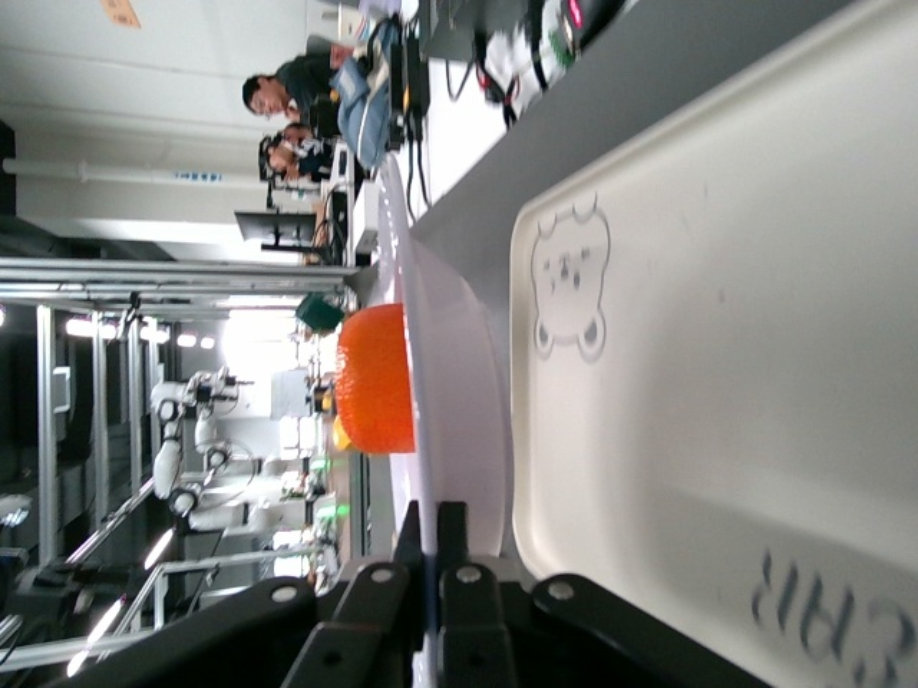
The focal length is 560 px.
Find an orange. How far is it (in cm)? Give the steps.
Position in the image: (370, 376)
Edges: (367, 308), (377, 451)
Size in pixels = √((377 − 367)² + (451 − 308)²) = 143 px
Physical size ≈ 5.7 cm
Depth = focal length × physical size / size in pixels = 560 × 5.7 / 143 = 22.3 cm
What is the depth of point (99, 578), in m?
0.715
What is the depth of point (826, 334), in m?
0.189
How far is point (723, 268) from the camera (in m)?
0.233
